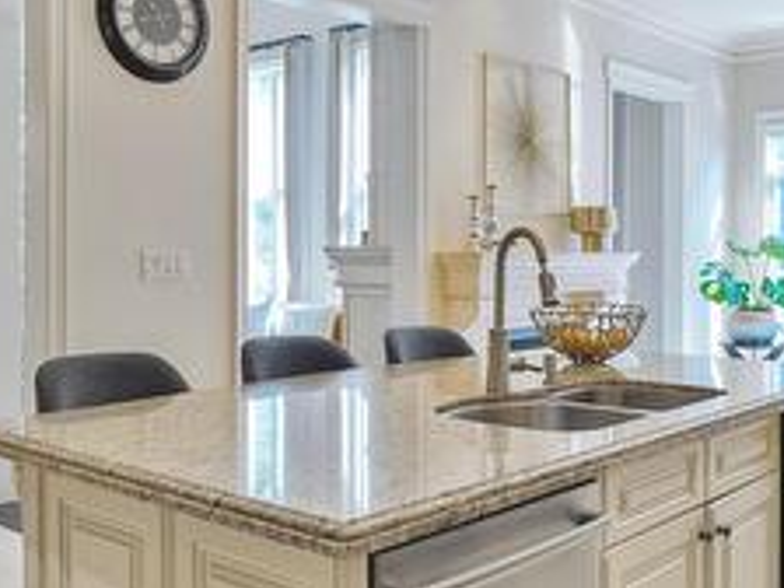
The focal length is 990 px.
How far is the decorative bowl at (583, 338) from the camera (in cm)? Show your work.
Endpoints: (535, 320), (645, 320)
Physical size ≈ 30.9 cm
Apparent size = 645 - 535 = 110 px
Distance from the camera = focal length * physical size / apparent size = 990 * 30.9 / 110 = 278.1 cm
